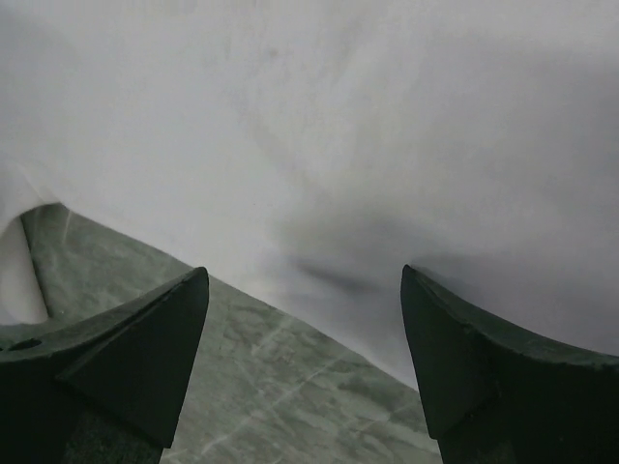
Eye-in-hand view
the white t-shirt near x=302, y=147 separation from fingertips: 5 centimeters
